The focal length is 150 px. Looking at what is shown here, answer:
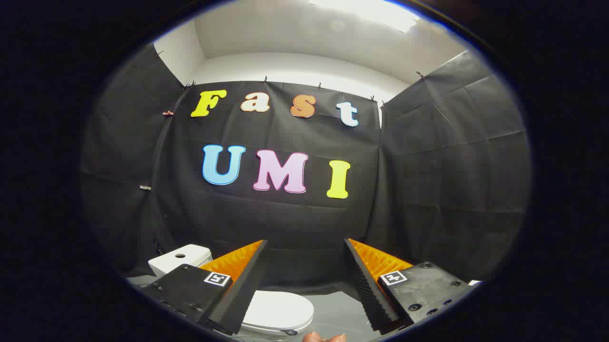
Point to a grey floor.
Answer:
(340, 310)

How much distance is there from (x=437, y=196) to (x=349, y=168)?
70.6 centimetres

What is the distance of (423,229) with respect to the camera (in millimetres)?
678

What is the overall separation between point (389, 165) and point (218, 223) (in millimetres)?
1421

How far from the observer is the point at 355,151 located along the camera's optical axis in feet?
3.901

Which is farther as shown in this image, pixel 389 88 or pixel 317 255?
pixel 389 88

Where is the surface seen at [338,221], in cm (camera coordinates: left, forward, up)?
(-22.9, 110.3, -41.8)

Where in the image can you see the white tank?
[181,259]

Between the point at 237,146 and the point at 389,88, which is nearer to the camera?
the point at 237,146

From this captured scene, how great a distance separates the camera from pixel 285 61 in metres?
1.472

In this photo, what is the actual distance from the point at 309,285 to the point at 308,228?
28.68 inches

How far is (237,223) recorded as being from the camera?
96.4cm

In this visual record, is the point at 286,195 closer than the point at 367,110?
Yes

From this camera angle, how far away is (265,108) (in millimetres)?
1085

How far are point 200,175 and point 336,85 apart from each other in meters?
1.551

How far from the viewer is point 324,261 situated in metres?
1.074

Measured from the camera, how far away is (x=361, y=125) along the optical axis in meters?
1.239

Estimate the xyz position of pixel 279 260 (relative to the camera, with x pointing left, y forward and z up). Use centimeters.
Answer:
(22.9, 101.0, -78.8)

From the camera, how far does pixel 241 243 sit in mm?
962
